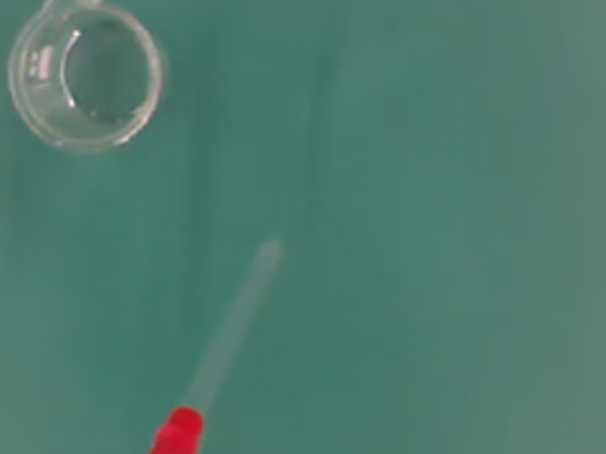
> What is the distance between the camera and point column 329, row 132 (meters)? No need to be exact.
0.50 m
> i need the depth for point column 503, row 354
Use meters. No need to be exact.
0.52 m
> Along the viewing direction, how far away is point column 61, row 314 (meters)? No need to be exact.
0.52 m
> how far point column 549, row 203 from point column 503, row 354
Use meters. No need to be exact.
0.07 m
> the depth at point column 127, row 132 (meters)? No need to be exact.
0.50 m
